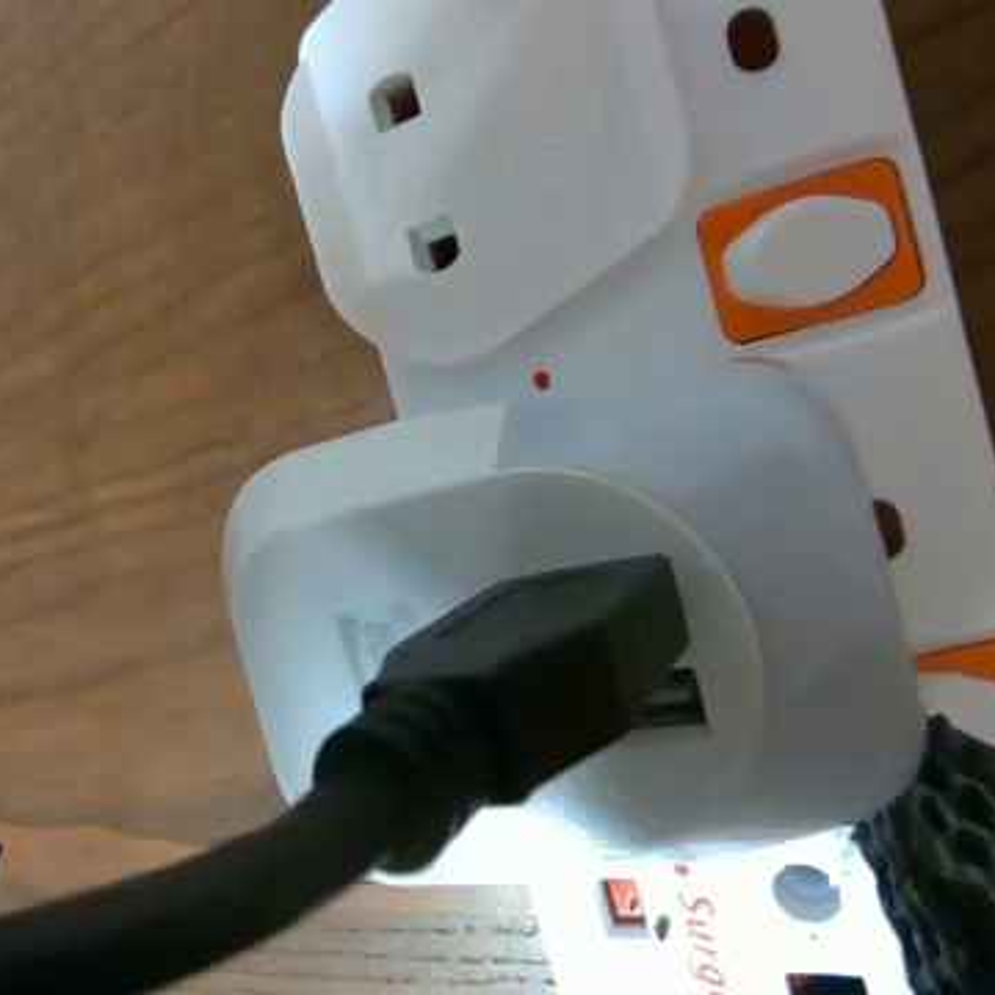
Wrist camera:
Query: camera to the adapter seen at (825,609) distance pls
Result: approx. 7.2cm
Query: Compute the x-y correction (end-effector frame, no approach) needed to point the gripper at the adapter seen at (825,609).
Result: right by 3.6cm, up by 3.2cm
